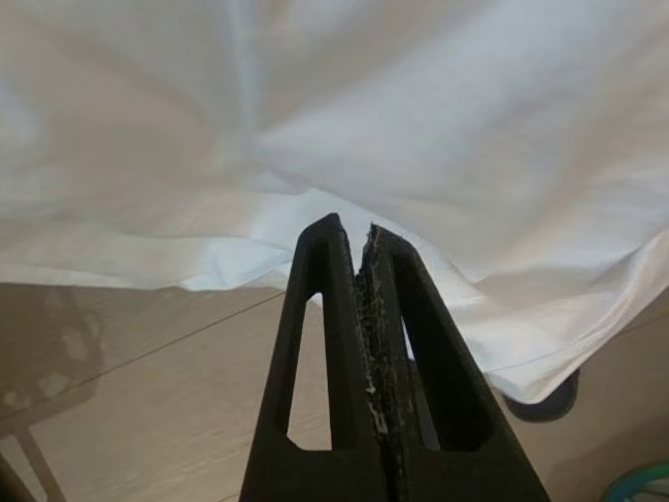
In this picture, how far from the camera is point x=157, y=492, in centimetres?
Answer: 79.0cm
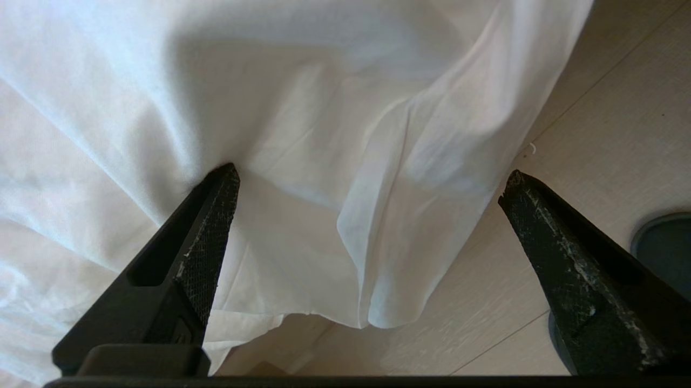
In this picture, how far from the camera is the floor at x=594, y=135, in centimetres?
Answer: 47.6cm
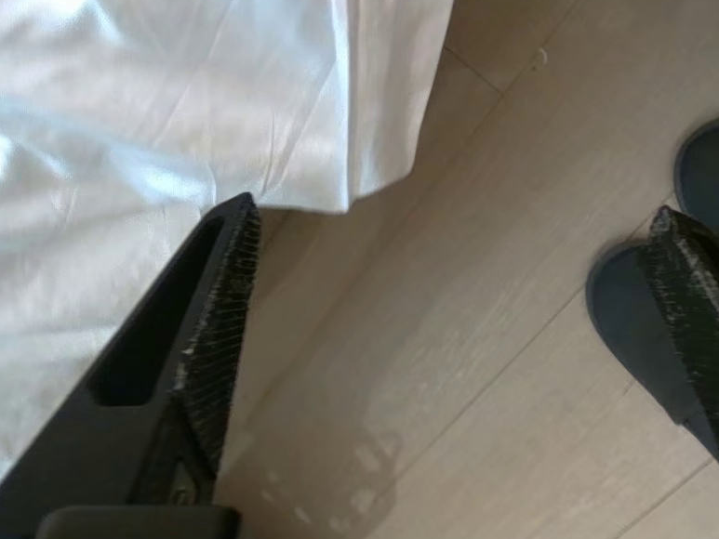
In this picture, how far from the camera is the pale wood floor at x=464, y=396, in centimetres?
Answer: 68.3cm
